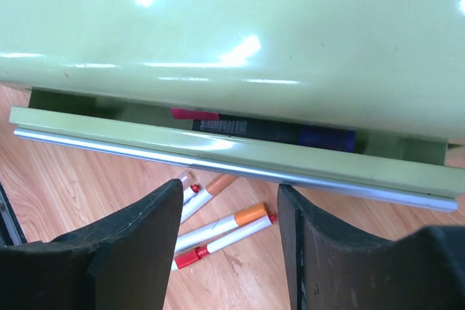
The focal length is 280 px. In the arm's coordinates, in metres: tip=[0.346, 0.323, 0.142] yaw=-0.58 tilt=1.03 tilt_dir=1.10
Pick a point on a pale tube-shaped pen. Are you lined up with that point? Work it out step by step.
Pale tube-shaped pen: at (239, 219)
Spot straight below the gripper: (259, 189)
Offset right in the image ≈ -0.017 m
Offset up in the image ≈ -0.028 m
Image right, in the arm's axes = (cos(yaw), sin(yaw)) = (cos(-0.58), sin(-0.58)) = (0.836, -0.548)
Image up, in the arm's axes = (-sin(yaw), cos(yaw)) = (0.548, 0.836)
Move = offset right × image right + offset up × image up = -0.017 × (0.836, -0.548) + (-0.028) × (0.548, 0.836) = (-0.030, -0.014) m
Goal = tip + move = (0.346, 0.323) + (-0.030, -0.014) = (0.316, 0.309) m
Length of the move = √((-0.030)² + (-0.014)²) = 0.033 m
Lined up (within 0.02 m)? 0.033 ≥ 0.02, so no
